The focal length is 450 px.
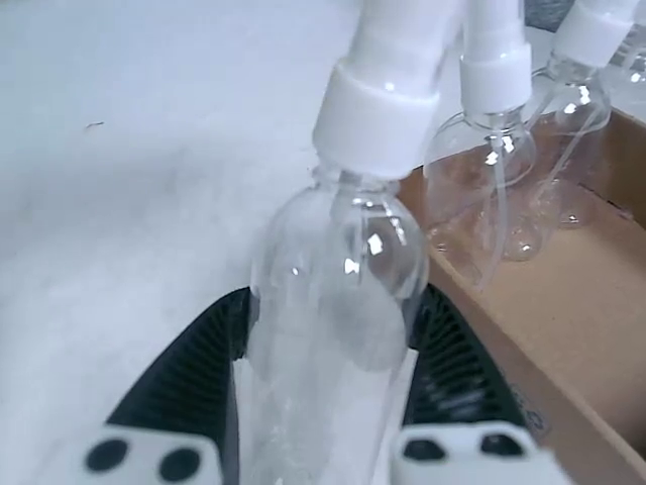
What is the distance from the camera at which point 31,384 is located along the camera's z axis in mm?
204

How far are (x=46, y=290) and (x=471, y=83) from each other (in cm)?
22.9

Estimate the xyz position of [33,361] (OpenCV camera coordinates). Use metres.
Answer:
(-0.139, 0.055, 0.211)

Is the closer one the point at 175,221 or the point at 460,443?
the point at 460,443

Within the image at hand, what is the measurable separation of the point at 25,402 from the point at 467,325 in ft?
0.64

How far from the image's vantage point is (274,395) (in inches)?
5.28

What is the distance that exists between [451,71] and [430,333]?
345 millimetres

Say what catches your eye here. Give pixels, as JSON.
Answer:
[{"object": "held bottle", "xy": [333, 284]}]

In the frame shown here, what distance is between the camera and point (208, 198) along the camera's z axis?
0.29 metres

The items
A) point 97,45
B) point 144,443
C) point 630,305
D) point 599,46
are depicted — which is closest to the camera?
point 144,443

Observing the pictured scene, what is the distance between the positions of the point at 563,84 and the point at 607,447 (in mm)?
126

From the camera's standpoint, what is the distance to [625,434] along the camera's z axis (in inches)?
7.34

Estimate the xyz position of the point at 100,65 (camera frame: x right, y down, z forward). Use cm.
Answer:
(-20.7, -15.8, 40.7)

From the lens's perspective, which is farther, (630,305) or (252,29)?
(252,29)

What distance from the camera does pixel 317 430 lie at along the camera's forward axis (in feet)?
0.46

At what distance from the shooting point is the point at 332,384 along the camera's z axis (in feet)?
0.43

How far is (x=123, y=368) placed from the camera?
210 millimetres

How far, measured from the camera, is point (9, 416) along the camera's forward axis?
0.19m
